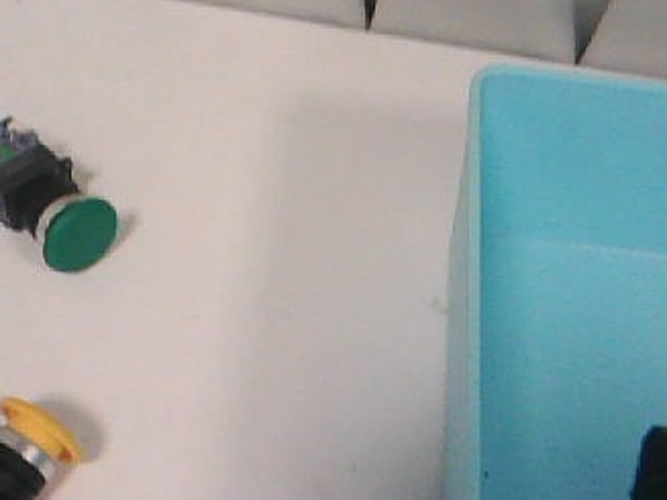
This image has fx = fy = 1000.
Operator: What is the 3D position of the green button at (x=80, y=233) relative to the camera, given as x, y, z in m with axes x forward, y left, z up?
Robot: (0.441, 0.098, 0.008)
